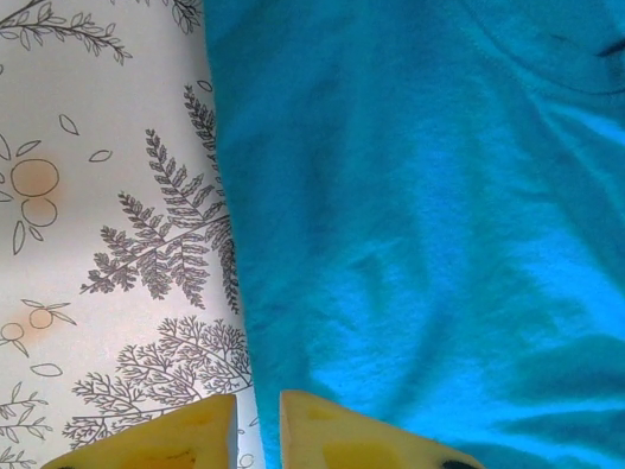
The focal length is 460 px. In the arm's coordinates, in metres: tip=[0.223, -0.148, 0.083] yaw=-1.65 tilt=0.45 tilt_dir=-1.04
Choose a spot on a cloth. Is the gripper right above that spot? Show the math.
Cloth: at (421, 138)
Spot straight below the gripper: (182, 310)
Gap right in the picture ≈ 0.079 m
Gap up in the picture ≈ 0.055 m
Picture right, in the arm's axes = (cos(yaw), sin(yaw)) = (cos(-1.65), sin(-1.65)) = (-0.079, -0.997)
Picture up, in the arm's axes = (-sin(yaw), cos(yaw)) = (0.997, -0.079)
Move = gap right × picture right + gap up × picture up = 0.079 × (-0.079, -0.997) + 0.055 × (0.997, -0.079) = (0.049, -0.083) m
Goal = tip + move = (0.223, -0.148) + (0.049, -0.083) = (0.272, -0.231) m
Length of the move = √(0.049² + (-0.083)²) = 0.096 m
Lined up (within 0.02 m)? 0.096 ≥ 0.02, so no
